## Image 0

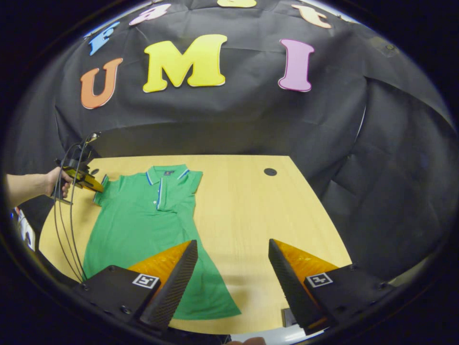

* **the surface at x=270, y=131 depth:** 0.655 m
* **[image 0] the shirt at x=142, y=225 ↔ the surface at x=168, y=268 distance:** 0.335 m
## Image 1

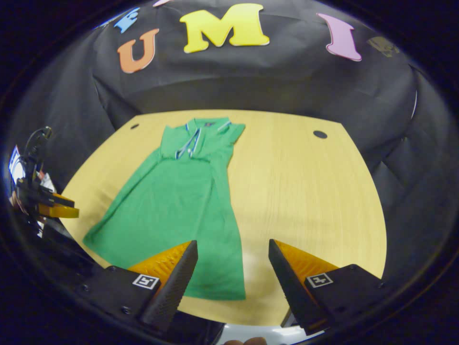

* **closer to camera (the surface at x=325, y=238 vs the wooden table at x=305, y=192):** the surface at x=325, y=238
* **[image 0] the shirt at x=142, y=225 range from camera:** 0.347 m
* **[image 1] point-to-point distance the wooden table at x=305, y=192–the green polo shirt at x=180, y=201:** 0.267 m
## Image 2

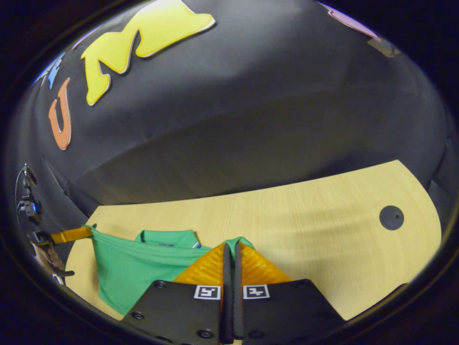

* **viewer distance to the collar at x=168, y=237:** 0.260 m
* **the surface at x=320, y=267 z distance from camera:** 0.135 m
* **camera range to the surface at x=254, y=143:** 0.245 m
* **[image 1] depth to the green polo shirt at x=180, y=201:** 0.307 m
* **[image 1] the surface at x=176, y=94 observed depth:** 0.619 m
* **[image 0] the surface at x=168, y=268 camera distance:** 0.085 m
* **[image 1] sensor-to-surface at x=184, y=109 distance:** 0.689 m
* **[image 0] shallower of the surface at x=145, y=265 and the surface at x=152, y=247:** the surface at x=145, y=265
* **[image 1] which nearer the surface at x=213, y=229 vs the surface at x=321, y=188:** the surface at x=213, y=229
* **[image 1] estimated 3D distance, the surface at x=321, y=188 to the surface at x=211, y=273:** 0.299 m
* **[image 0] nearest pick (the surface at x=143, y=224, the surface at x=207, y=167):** the surface at x=143, y=224
